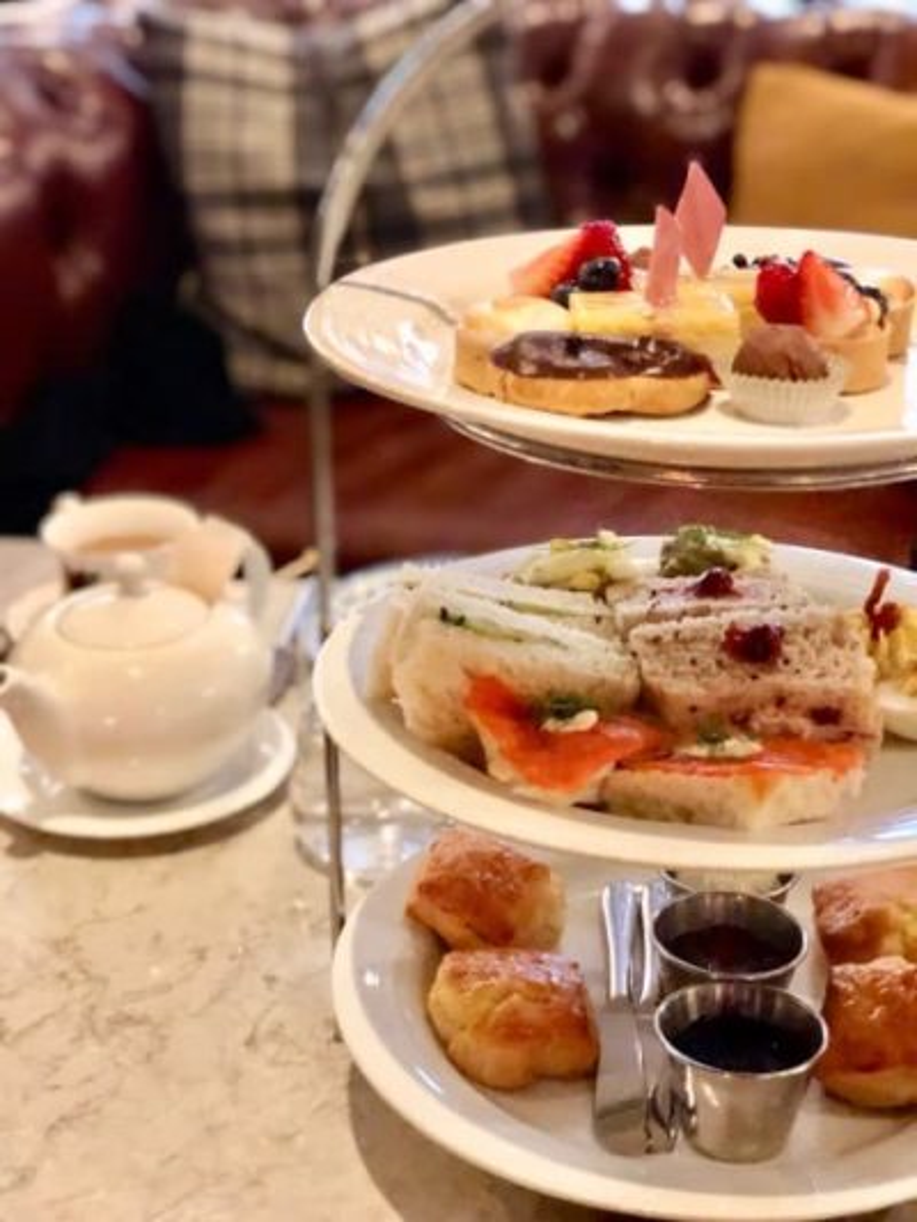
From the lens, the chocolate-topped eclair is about 0.788 m away.
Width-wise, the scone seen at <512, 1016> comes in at 0.055 m.
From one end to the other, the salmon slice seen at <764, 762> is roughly 0.072 m.
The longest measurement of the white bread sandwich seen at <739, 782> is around 0.077 m.
